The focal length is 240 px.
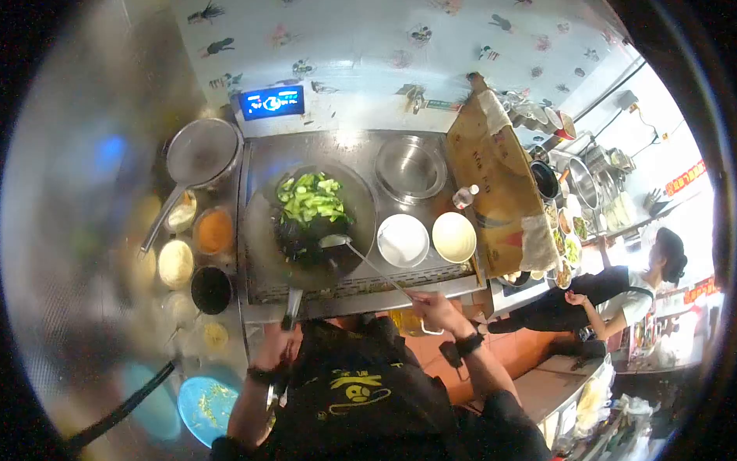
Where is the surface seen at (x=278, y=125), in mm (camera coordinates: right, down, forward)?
(-373, -437, 877)

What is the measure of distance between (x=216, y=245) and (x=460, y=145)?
3.552 ft

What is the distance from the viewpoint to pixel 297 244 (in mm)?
791

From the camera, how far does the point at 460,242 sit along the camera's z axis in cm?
89.7

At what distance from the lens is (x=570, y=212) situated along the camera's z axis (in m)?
1.087

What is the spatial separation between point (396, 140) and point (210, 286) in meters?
0.980

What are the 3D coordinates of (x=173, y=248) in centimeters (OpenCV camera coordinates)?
(-73.3, 6.5, 67.6)

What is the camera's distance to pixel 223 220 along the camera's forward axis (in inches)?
28.26

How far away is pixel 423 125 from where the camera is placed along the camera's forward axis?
1.075 meters

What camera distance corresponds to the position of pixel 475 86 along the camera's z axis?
78.2 cm

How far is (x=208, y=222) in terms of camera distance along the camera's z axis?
0.696 m

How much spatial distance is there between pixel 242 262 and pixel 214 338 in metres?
0.297

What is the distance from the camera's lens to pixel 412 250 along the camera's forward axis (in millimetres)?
885

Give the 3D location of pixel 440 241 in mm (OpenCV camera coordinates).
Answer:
(272, 41, 874)

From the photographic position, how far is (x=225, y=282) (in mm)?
678

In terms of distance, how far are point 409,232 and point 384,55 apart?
66.9 centimetres
